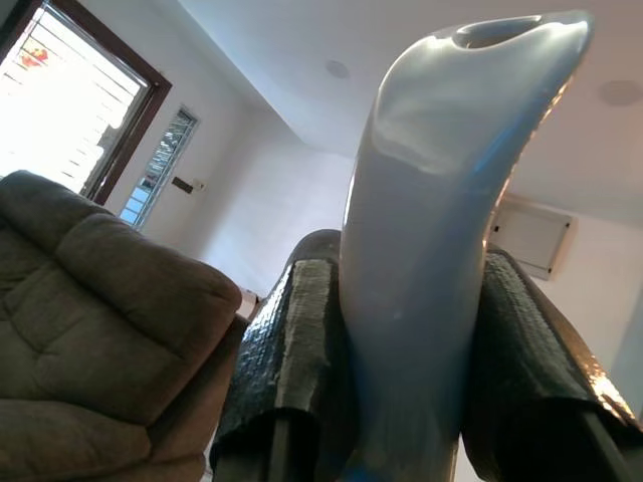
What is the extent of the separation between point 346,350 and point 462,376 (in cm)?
1.9

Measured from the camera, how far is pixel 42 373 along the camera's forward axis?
3.078ft

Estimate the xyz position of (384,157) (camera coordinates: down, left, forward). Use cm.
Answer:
(-1.2, -1.0, 6.2)

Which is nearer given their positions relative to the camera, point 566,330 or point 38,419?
point 566,330

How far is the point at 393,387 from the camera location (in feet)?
0.204

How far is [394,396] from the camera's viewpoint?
0.062 metres

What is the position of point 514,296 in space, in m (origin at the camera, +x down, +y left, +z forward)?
(0.009, -0.029, 0.060)

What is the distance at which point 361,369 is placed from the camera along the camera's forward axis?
0.206 ft

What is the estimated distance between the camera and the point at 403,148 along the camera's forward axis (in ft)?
0.201

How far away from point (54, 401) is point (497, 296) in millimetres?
1090

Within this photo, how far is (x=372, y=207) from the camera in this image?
2.37 inches

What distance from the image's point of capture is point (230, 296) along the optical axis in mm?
1034

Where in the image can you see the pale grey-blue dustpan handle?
(431, 242)

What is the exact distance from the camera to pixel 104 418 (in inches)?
34.29

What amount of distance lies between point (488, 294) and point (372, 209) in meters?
0.022

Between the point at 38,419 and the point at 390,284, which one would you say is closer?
the point at 390,284
